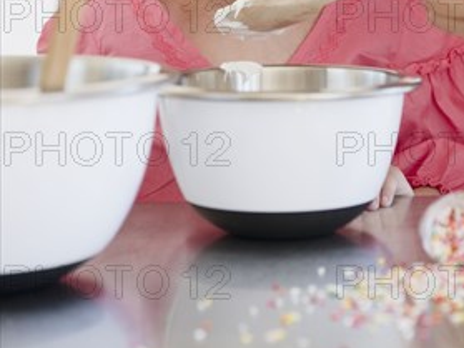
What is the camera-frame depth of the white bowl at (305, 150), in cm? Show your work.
Opposite edges: (159, 124), (400, 124)
True size across the view ≈ 16.9 cm
Size in pixels = 400 − 159 = 241 px
Focal length ≈ 2300 px
Depth = focal length × true size / size in pixels = 2300 × 16.9 / 241 = 161.3 cm
